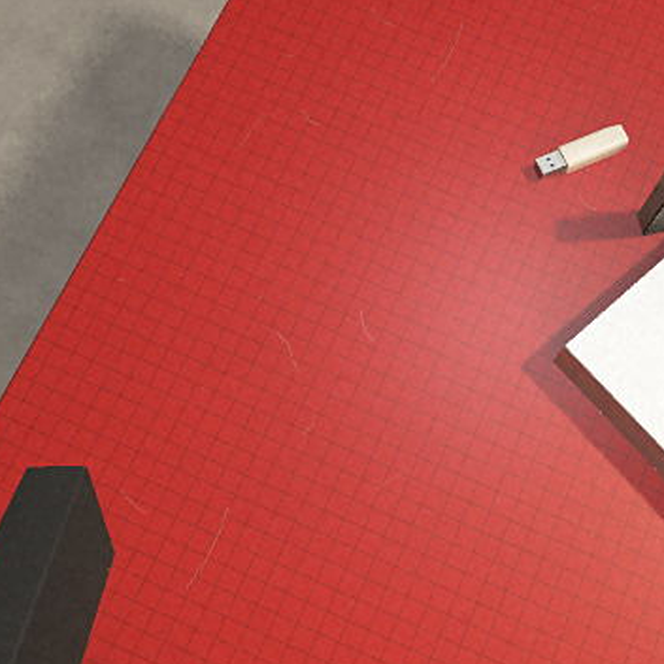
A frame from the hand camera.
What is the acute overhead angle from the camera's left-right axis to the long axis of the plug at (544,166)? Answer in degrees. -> 23°.
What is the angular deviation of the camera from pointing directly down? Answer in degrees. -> 18°.
